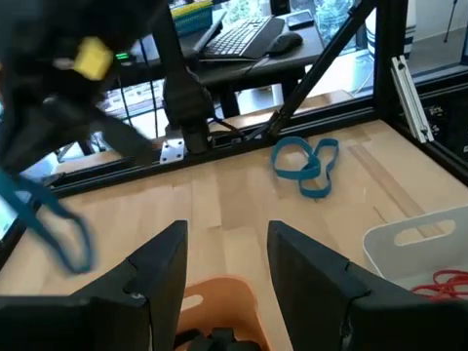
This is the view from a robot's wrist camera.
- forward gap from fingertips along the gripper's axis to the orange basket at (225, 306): 148 millimetres
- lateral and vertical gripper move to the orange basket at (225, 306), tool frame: right: 12 millimetres and down: 165 millimetres
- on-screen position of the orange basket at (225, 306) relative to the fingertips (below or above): below
